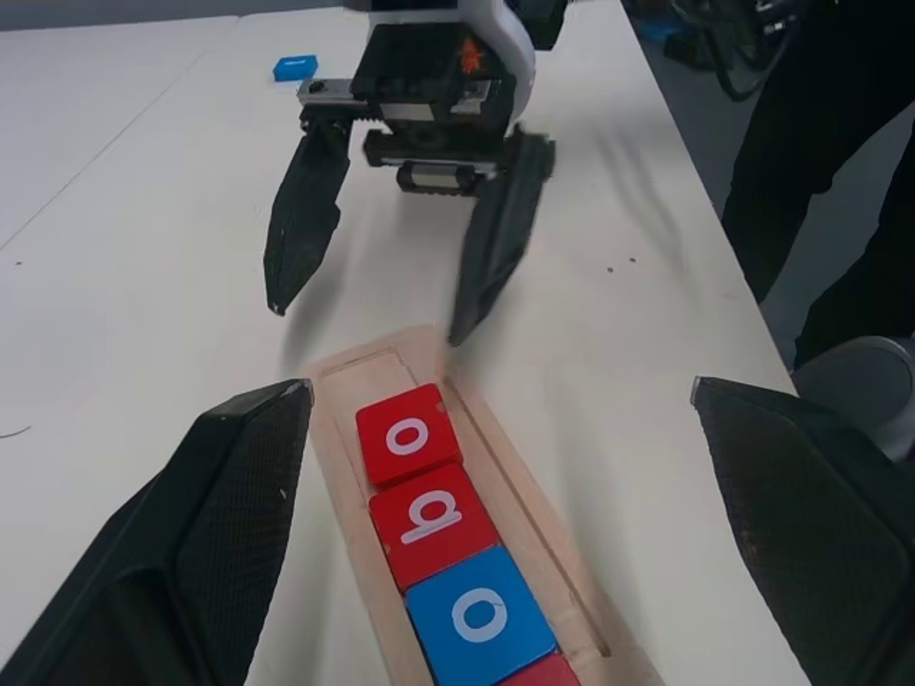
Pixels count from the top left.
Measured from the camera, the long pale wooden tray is 23.0 centimetres away.
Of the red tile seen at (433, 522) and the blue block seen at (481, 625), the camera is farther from the red tile.
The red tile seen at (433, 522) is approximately 3.2 centimetres in width.
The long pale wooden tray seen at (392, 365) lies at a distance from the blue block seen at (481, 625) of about 11.1 centimetres.
